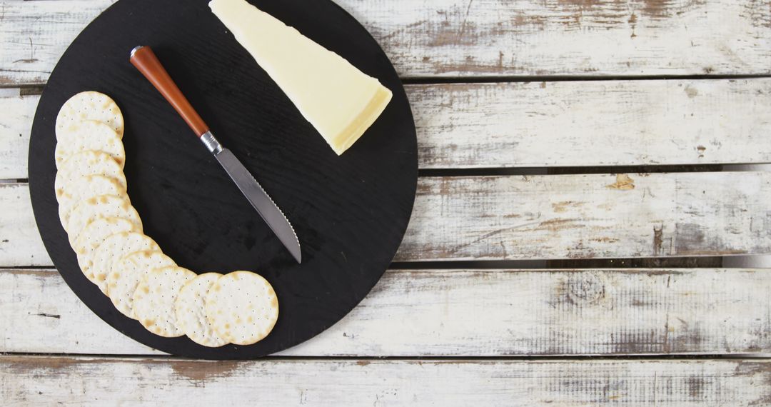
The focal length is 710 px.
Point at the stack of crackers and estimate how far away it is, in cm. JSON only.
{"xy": [138, 251], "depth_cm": 56.4}
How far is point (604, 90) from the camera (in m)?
0.605
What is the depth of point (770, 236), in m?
0.603
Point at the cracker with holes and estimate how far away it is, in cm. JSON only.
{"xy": [242, 308], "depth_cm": 56.8}
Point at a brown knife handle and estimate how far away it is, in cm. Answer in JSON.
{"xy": [166, 87], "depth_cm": 56.9}
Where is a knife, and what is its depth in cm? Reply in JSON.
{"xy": [217, 148], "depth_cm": 56.9}
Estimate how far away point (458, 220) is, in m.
0.603
